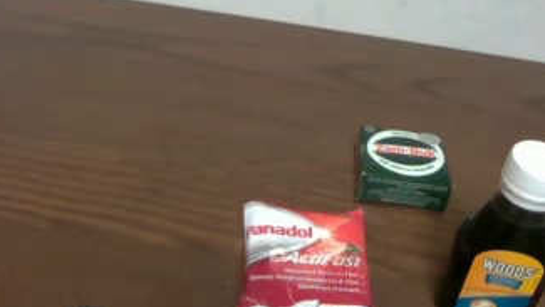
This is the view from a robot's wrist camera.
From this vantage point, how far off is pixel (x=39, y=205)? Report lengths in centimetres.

36.2 centimetres

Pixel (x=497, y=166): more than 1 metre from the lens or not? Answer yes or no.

no

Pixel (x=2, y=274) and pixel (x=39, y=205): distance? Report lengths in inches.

2.2 inches

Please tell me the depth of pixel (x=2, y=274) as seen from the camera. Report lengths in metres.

0.317 metres

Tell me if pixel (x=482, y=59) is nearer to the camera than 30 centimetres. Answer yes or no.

no

